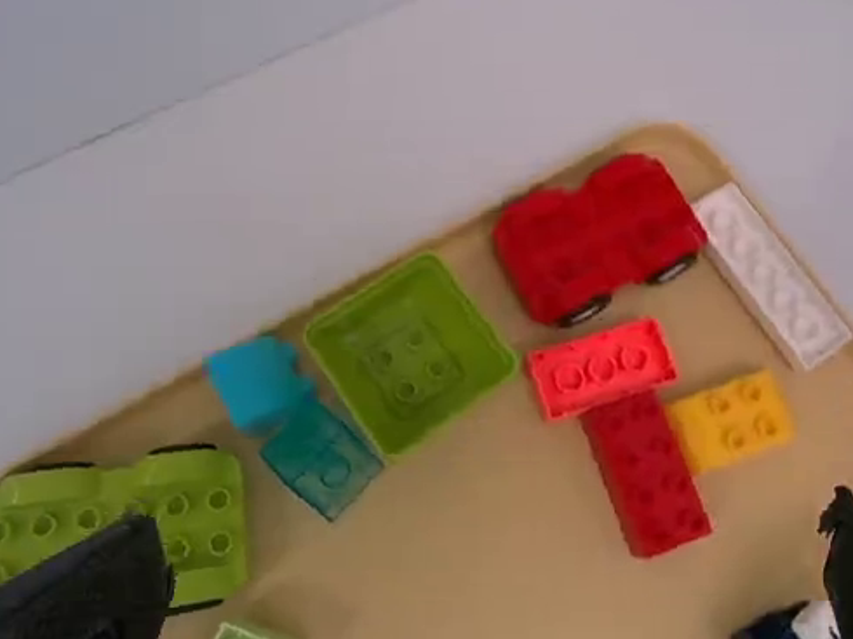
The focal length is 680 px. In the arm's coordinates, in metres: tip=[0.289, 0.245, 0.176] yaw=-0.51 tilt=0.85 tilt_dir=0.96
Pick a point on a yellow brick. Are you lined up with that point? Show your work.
Yellow brick: pixel (726, 423)
Spot straight below the gripper: (443, 565)
Offset right in the picture: about 0.124 m
Offset up in the picture: about 0.058 m
Picture right, in the arm's axes = (cos(yaw), sin(yaw)) = (cos(-0.51), sin(-0.51)) = (0.873, -0.488)
Picture up, in the arm's axes = (-sin(yaw), cos(yaw)) = (0.488, 0.873)
Move = offset right * picture right + offset up * picture up = 0.124 * (0.873, -0.488) + 0.058 * (0.488, 0.873) = (0.137, -0.010) m
Target = tip + move = (0.289, 0.245) + (0.137, -0.010) = (0.426, 0.235) m
Length of the move = sqrt(0.137^2 + (-0.010)^2) = 0.137 m
Lined up (within 0.02 m)? 0.137 >= 0.02, so no
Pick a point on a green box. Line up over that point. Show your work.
Green box: pixel (408, 354)
Spot straight below the gripper: (443, 565)
Offset right in the picture: about -0.017 m
Offset up in the picture: about 0.086 m
Picture right, in the arm's axes = (cos(yaw), sin(yaw)) = (cos(-0.51), sin(-0.51)) = (0.873, -0.488)
Picture up, in the arm's axes = (-sin(yaw), cos(yaw)) = (0.488, 0.873)
Move = offset right * picture right + offset up * picture up = -0.017 * (0.873, -0.488) + 0.086 * (0.488, 0.873) = (0.027, 0.083) m
Target = tip + move = (0.289, 0.245) + (0.027, 0.083) = (0.316, 0.328) m
Length of the move = sqrt(0.027^2 + 0.083^2) = 0.087 m
Lined up before the move (within 0.02 m)? 0.087 >= 0.02, so no
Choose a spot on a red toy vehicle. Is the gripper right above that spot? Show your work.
Red toy vehicle: pixel (625, 228)
Spot straight below the gripper: (443, 565)
Offset right in the picture: about 0.081 m
Offset up in the picture: about 0.146 m
Picture right, in the arm's axes = (cos(yaw), sin(yaw)) = (cos(-0.51), sin(-0.51)) = (0.873, -0.488)
Picture up, in the arm's axes = (-sin(yaw), cos(yaw)) = (0.488, 0.873)
Move = offset right * picture right + offset up * picture up = 0.081 * (0.873, -0.488) + 0.146 * (0.488, 0.873) = (0.142, 0.088) m
Target = tip + move = (0.289, 0.245) + (0.142, 0.088) = (0.431, 0.333) m
Length of the move = sqrt(0.142^2 + 0.088^2) = 0.167 m
Lined up (within 0.02 m)? 0.167 >= 0.02, so no
